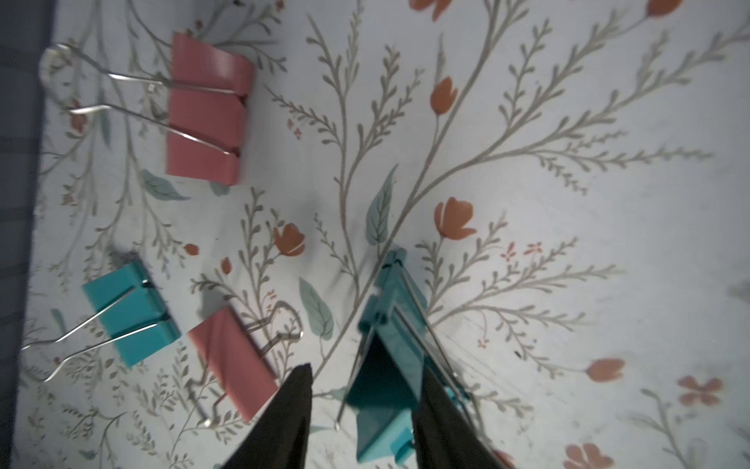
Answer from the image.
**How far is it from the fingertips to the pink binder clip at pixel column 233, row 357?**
The gap from the gripper tips to the pink binder clip at pixel column 233, row 357 is around 3.1in.

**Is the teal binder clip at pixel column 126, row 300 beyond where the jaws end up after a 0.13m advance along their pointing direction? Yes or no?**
No

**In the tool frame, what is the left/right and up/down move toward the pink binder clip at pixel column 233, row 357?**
In the gripper's frame, pointing the fingers straight at the pink binder clip at pixel column 233, row 357 calls for a shift of 2.6in left and 1.0in down.

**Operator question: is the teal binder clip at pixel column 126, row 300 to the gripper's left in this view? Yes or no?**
Yes

